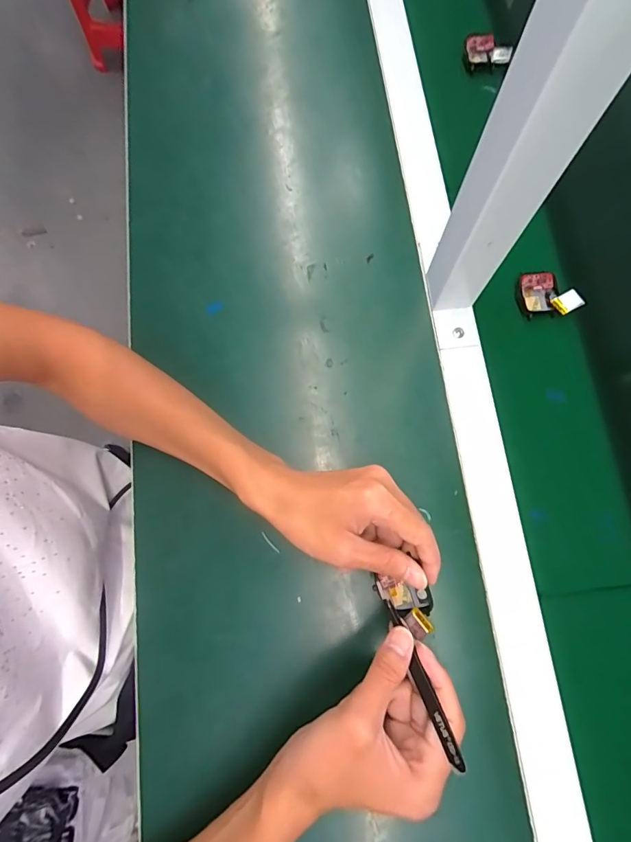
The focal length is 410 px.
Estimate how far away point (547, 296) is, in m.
0.386
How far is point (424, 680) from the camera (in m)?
0.277
